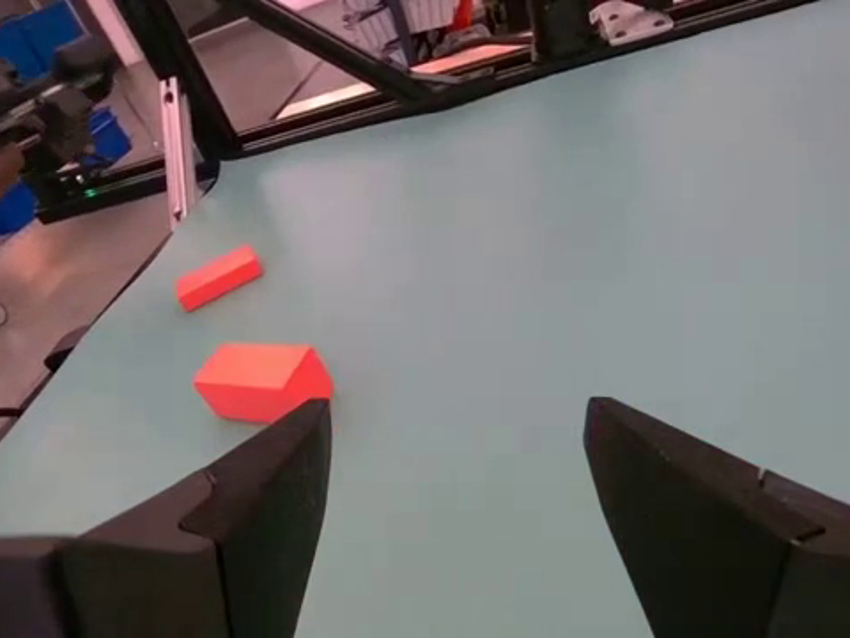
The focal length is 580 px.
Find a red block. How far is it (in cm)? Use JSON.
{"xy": [255, 380], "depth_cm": 26.0}
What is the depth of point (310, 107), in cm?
61.5
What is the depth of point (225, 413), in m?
0.29
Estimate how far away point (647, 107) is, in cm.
39.4
